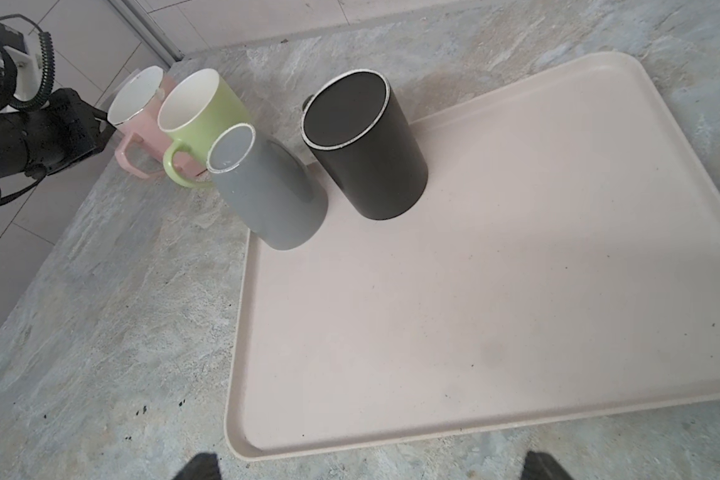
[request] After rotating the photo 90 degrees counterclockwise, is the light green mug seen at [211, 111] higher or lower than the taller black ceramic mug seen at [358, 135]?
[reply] Lower
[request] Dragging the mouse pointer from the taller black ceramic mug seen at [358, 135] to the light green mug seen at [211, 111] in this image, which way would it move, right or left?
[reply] Left
